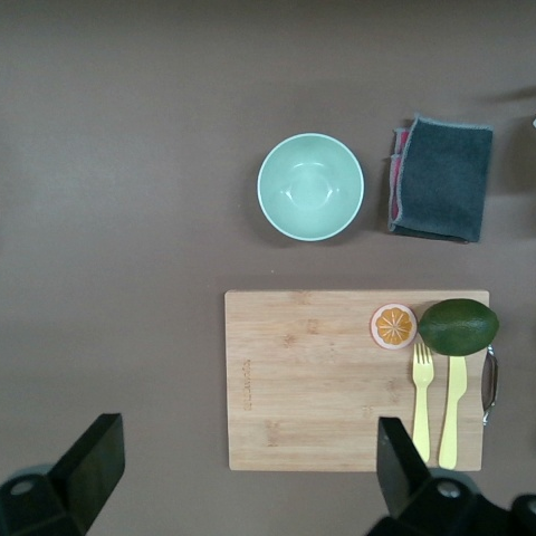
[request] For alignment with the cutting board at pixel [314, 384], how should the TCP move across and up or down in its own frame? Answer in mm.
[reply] right: 54, down: 130
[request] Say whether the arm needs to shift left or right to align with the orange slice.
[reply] right
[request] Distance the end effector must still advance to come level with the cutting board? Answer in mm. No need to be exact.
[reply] 373
